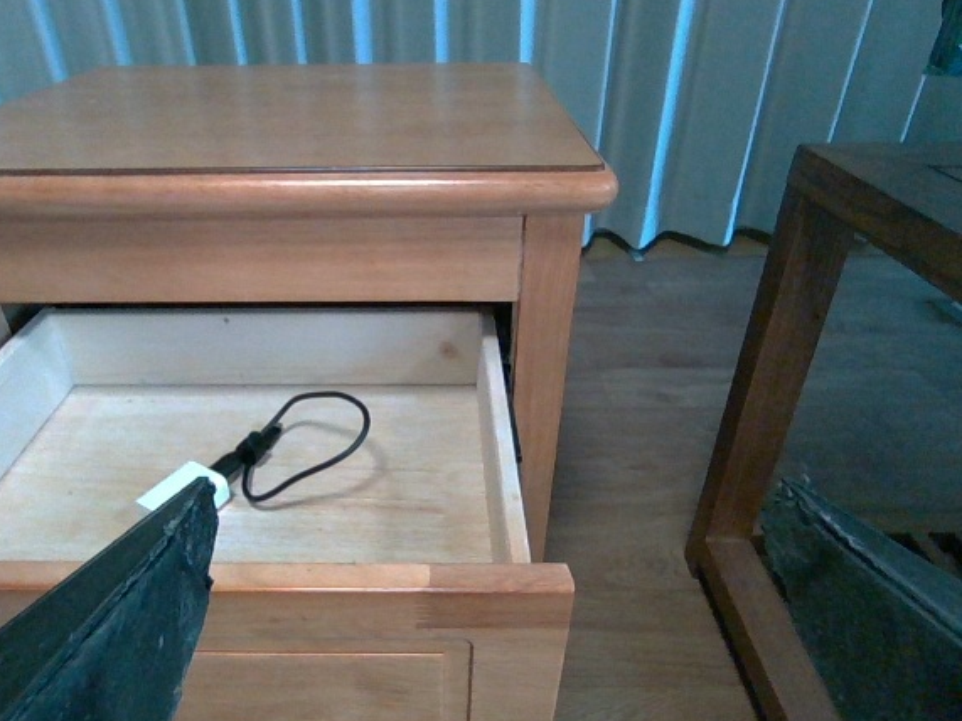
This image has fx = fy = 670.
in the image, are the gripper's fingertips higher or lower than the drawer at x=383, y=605 Higher
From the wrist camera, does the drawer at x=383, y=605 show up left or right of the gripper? Left
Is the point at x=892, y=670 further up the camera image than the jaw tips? No
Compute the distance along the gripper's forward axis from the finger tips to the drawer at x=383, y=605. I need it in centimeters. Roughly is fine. 10 centimeters
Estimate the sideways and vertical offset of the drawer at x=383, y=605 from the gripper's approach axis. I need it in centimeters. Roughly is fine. Left by 2 centimeters and down by 15 centimeters
